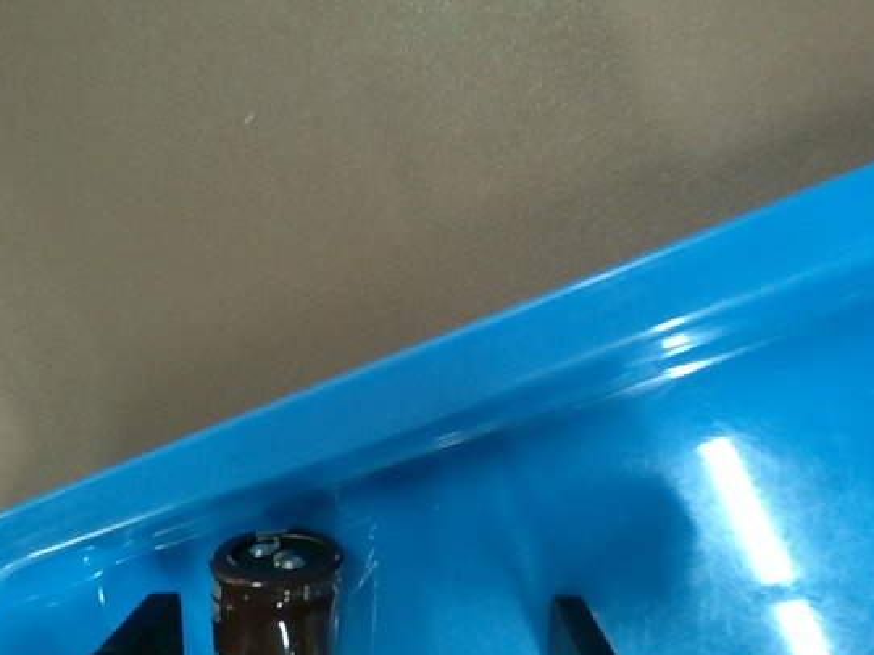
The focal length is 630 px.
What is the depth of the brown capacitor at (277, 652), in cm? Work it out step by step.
Physical size: about 2.5 cm
Opposite edges: (216, 652), (332, 652)
Apparent size = 332 - 216 = 116 px
Depth = focal length * physical size / apparent size = 630 * 2.5 / 116 = 13.6 cm
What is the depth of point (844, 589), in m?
0.128
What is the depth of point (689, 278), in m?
0.097
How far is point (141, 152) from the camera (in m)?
0.150
